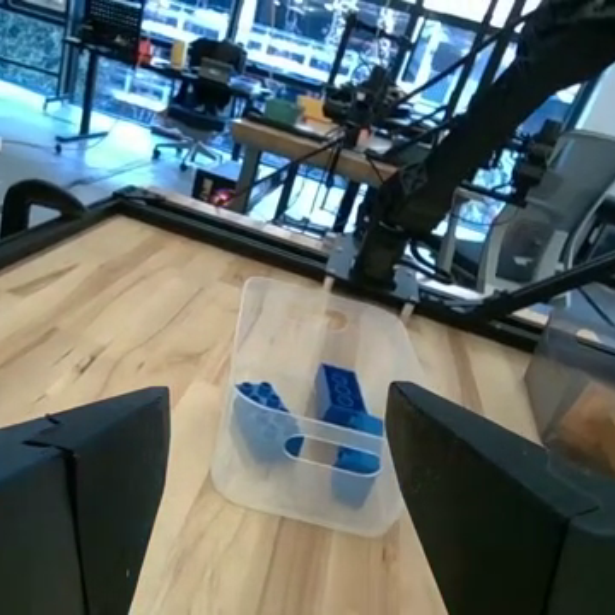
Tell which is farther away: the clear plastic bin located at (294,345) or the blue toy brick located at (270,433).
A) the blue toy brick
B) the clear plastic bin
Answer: B)
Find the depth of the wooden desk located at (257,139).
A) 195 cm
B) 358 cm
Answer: A)
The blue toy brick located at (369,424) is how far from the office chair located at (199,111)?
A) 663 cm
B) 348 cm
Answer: B)
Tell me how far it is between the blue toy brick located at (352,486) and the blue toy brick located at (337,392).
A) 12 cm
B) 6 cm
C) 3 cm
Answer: A)
